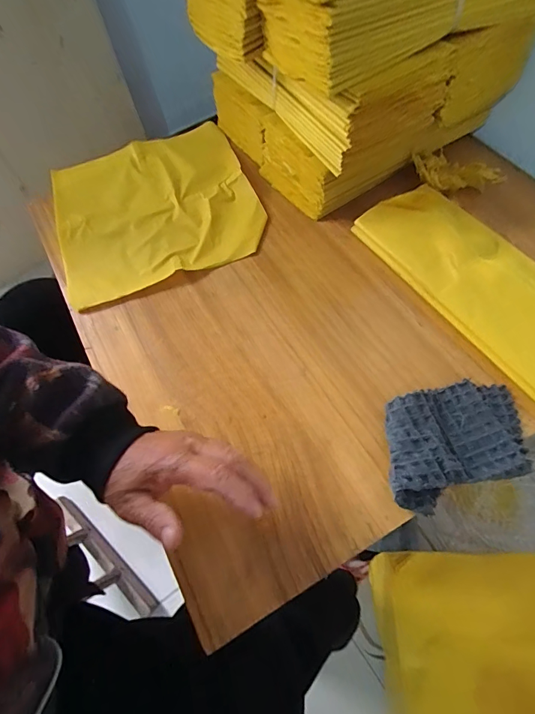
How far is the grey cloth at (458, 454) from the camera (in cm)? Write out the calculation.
Edge pixels: (389, 463), (521, 426)
Physical size ≈ 13.6 cm
Size in the image = √((521 − 389)² + (463 − 426)²) = 137 px
Focal length ≈ 390 px
Distance from the camera = focal length × physical size / size in the image = 390 × 13.6 / 137 = 38.7 cm
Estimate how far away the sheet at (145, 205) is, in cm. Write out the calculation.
Edge pixels: (61, 260), (257, 194)
Physical size ≈ 31.3 cm
Size in the image = √((257 − 61)² + (260 − 194)²) = 207 px
Distance from the camera = focal length × physical size / size in the image = 390 × 31.3 / 207 = 59.0 cm
